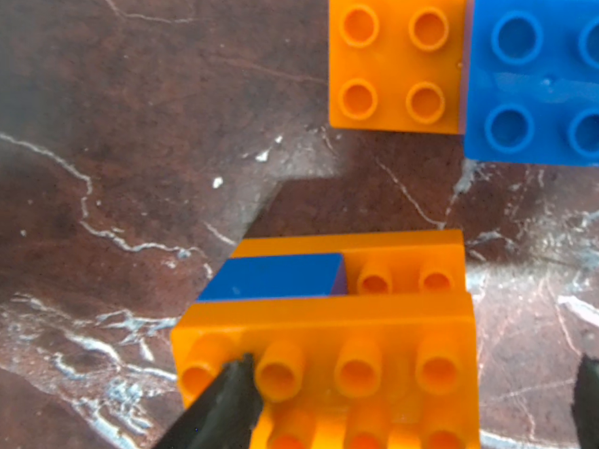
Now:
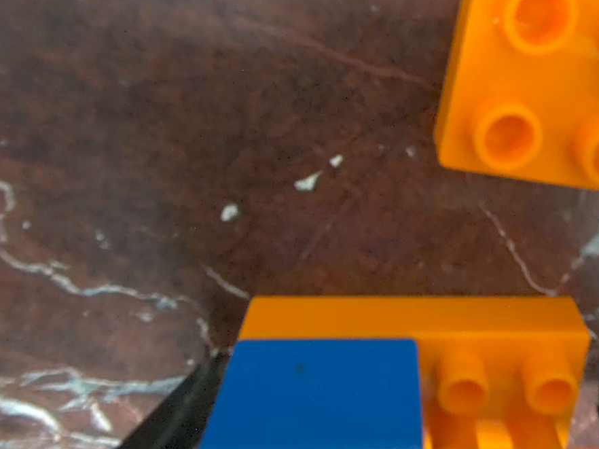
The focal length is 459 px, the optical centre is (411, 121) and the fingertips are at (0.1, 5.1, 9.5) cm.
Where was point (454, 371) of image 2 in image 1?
[366, 271]
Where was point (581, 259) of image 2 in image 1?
[456, 195]
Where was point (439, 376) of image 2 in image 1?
[358, 276]
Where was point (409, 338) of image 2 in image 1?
[337, 252]
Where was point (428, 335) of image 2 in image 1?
[349, 250]
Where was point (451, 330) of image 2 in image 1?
[366, 247]
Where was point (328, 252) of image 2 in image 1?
[282, 205]
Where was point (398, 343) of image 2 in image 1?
[328, 254]
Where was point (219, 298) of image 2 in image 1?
[217, 246]
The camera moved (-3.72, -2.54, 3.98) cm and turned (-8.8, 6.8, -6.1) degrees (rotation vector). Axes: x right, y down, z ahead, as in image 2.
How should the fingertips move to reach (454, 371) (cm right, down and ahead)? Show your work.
Match in image 1: (366, 271)
Lens distortion: small
Corrected for the turn = (366, 271) rotated by (8.8, -6.8, 6.1) degrees = (301, 190)
Shift in y = 190 - 371 = -181 px
Pixels from centre = 190 - 121 = 69 px
Depth = (focal length × move down - pixels from centre × move ahead) / shift = (459 × (-2.54) - 69 × 3.98) / (-181) = (-1165.86 - 274.62) / (-181) = -1440.48 / (-181) = 8.0 cm
Right of the camera ≈ 0.7 cm
Down from the camera ≈ 4.1 cm
Offset = (right, down, depth) - fingertips = (0.7, 4.1, 8.0) - (0.1, 5.1, 9.5) = (0.6, -1.0, -1.5) cm
Between the fingers? maybe
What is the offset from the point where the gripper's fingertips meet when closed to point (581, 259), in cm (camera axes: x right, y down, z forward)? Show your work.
Match in image 1: (456, 195)
Lens distortion: small
Corrected for the turn = (456, 195) rotated by (8.8, -6.8, 6.1) degrees = (397, 125)
Shift in x = 397 - 581 = -184 px
Pixels from centre = 397 - 411 = -14 px
Depth = (focal length × move right - pixels from centre × move ahead) / shift = (459 × (-3.72) - (-14) × 3.98) / (-184) = (-1707.48 - (-55.72)) / (-184) = -1651.76 / (-184) = 9.0 cm
Right of the camera ≈ 3.3 cm
Down from the camera ≈ 2.5 cm
Offset = (right, down, depth) - fingertips = (3.3, 2.5, 9.0) - (0.1, 5.1, 9.5) = (3.2, -2.6, -0.5) cm
Between the fingers? no
